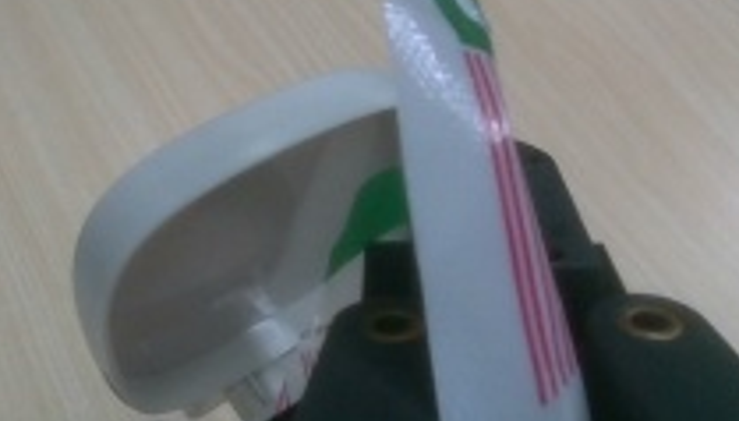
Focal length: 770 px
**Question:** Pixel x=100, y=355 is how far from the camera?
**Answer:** 13.4 cm

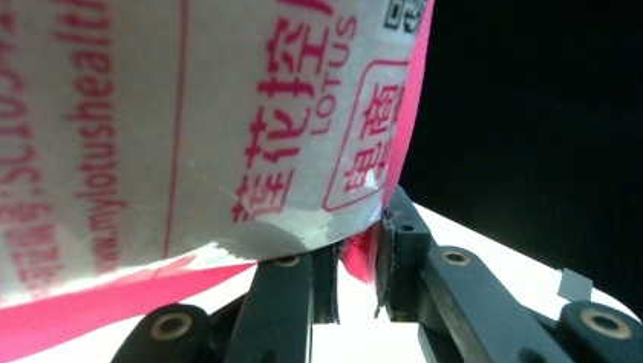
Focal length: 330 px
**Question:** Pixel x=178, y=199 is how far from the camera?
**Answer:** 5.8 cm

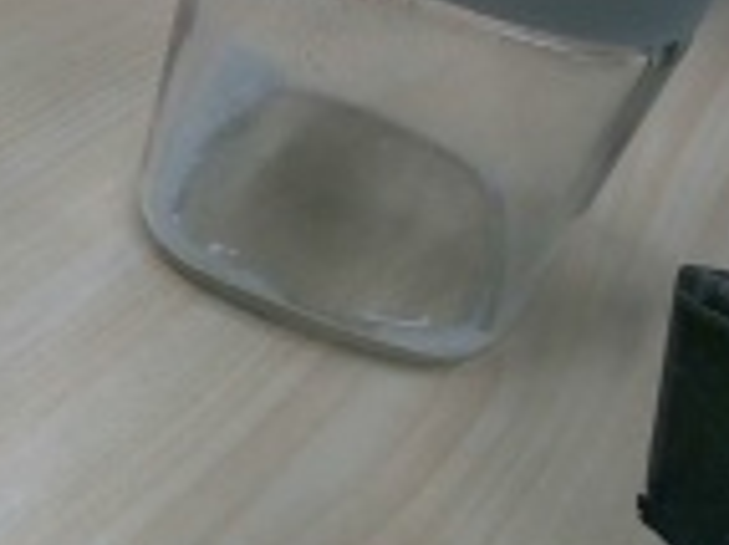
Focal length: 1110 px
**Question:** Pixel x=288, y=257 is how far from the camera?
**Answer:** 18.3 cm

